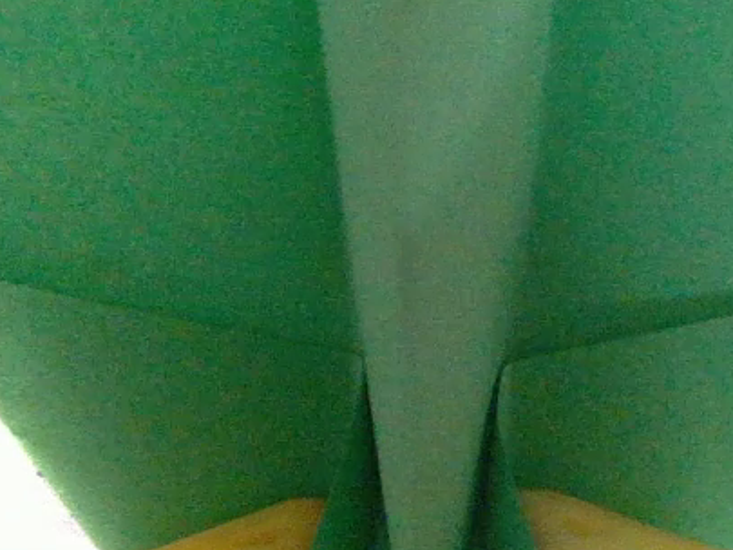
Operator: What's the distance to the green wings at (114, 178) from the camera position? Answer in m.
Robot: 0.086 meters
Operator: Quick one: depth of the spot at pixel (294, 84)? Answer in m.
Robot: 0.085 meters
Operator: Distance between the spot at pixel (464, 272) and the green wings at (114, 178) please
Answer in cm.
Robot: 4.3 centimeters
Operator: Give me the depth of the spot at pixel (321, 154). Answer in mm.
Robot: 85 millimeters
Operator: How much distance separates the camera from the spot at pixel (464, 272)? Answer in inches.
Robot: 3.2 inches
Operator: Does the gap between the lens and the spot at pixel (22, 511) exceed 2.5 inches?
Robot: Yep
